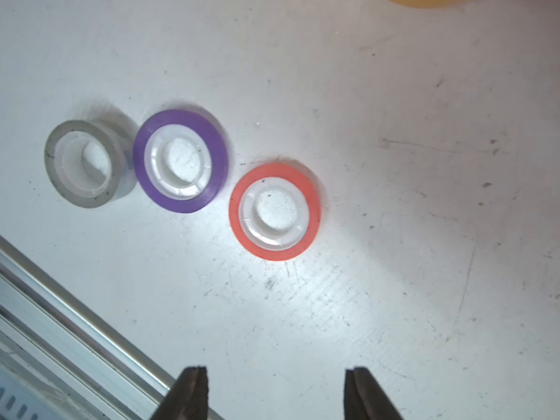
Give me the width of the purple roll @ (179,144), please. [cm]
Best guess: 5.5 cm.
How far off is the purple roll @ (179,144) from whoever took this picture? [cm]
Maybe 18.2 cm.
